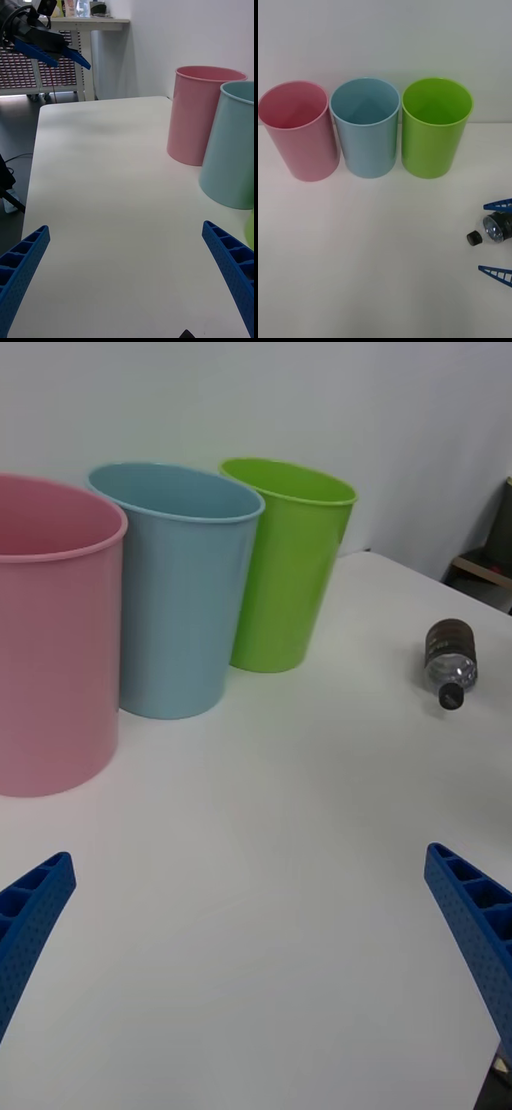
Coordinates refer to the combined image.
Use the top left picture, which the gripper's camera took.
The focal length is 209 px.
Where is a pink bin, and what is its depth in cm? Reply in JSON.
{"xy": [203, 113], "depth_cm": 47.4}
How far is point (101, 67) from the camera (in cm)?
260.7
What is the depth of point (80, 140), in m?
0.67
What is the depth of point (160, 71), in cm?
109.5
